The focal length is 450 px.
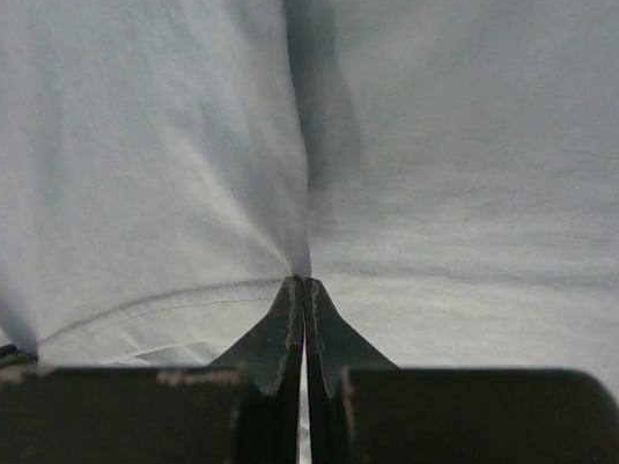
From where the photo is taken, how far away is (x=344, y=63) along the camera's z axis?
150 millimetres

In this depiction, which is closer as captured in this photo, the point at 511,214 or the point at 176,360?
the point at 511,214

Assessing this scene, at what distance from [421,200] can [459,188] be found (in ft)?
0.048

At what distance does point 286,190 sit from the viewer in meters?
0.175

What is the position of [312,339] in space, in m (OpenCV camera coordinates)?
(0.001, 0.023, 0.095)

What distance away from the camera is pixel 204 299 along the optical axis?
0.723 feet

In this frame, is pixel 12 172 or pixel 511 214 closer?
pixel 511 214

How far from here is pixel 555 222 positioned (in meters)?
0.161

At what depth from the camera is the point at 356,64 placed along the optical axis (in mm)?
149

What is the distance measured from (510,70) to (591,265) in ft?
0.266

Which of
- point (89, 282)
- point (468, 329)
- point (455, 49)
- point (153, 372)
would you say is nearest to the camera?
point (153, 372)

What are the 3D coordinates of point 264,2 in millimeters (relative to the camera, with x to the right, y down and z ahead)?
(-13, -68, 134)

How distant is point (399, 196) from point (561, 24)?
74 mm

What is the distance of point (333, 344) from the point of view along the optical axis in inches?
3.62

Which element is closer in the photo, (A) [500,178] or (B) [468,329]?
(A) [500,178]

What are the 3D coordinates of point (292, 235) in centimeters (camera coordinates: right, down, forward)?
(-0.7, 0.1, 18.0)

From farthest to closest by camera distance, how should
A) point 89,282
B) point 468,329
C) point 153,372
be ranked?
1. point 89,282
2. point 468,329
3. point 153,372

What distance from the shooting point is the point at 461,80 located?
143mm

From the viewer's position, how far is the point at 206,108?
0.529 ft

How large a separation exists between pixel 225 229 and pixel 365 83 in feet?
0.269

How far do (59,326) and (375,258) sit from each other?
183 mm

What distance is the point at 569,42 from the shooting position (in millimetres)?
130

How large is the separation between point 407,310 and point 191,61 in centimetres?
13.5
